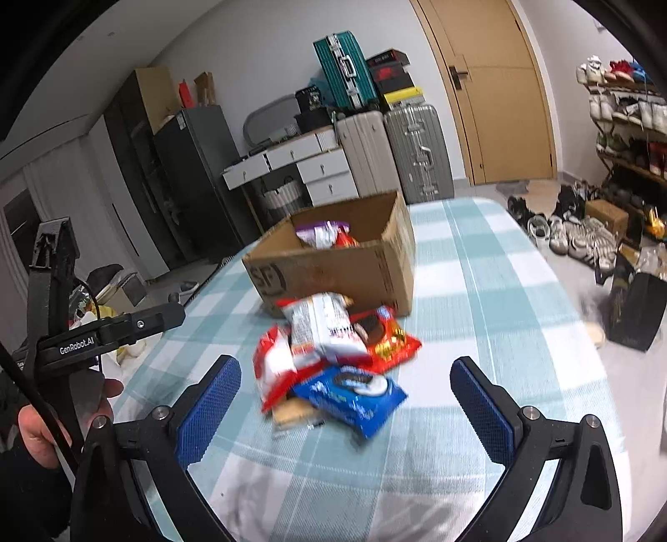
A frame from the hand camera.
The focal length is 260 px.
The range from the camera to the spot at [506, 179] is 1.78 metres.
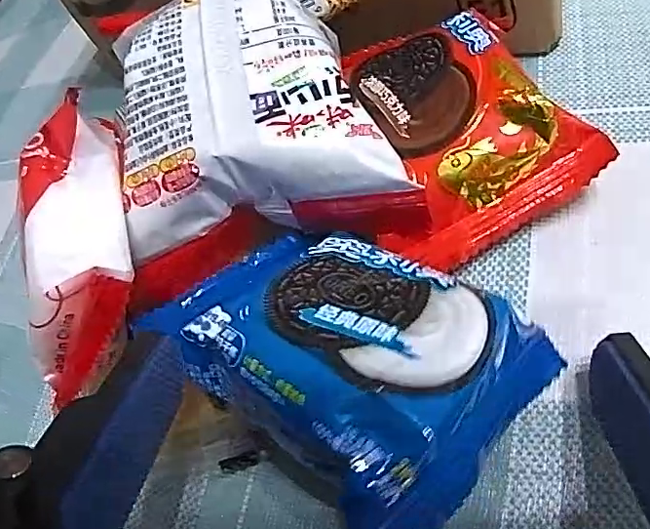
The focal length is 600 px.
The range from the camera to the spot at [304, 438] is 0.11 metres.
